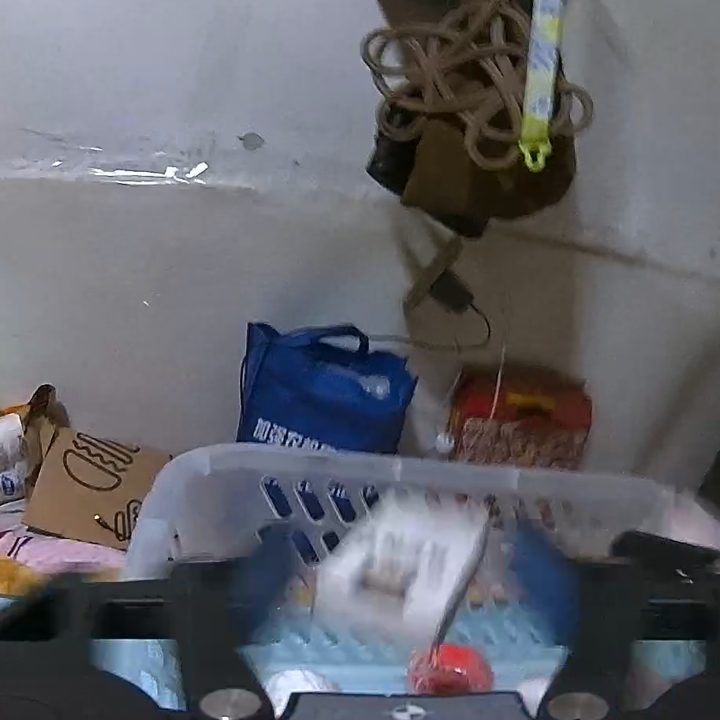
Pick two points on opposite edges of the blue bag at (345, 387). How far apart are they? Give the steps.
Physical span ≈ 26.3 cm
Opposite edges: (240, 380), (413, 392)
Apparent span = √((413 - 240)² + (392 - 380)²) = 173 px
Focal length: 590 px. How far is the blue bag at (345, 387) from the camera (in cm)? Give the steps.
Depth = focal length × physical span / apparent span = 590 × 26.3 / 173 = 89.7 cm
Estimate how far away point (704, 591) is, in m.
0.086
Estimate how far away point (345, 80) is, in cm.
81.4
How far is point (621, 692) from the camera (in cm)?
6.1
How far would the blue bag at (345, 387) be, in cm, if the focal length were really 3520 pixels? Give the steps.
Depth = focal length × physical span / apparent span = 3520 × 26.3 / 173 = 535.1 cm
